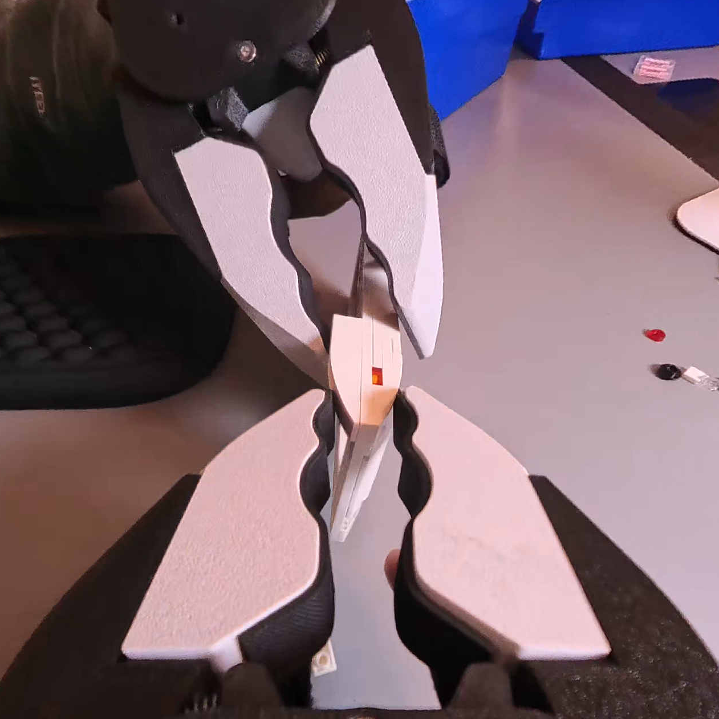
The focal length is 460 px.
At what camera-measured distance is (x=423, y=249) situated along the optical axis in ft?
0.494

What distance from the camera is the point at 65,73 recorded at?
0.270 metres

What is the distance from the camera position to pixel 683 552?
175mm

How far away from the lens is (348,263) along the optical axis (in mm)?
312

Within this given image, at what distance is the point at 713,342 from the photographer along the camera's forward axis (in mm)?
259

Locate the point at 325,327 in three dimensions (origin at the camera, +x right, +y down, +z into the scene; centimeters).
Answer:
(-1.2, -0.9, 16.0)

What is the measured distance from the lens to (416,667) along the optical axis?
148 millimetres

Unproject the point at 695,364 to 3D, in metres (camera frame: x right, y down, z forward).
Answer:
(0.182, 0.005, 0.248)

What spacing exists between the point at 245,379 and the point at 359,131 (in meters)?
0.135

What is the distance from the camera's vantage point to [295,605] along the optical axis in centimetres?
6.4

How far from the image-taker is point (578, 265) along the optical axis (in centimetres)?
30.9

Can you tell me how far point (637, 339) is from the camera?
261 millimetres

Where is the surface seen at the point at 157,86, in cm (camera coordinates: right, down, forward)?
(-6.1, -8.1, 15.6)

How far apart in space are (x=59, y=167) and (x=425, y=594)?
34.8 centimetres
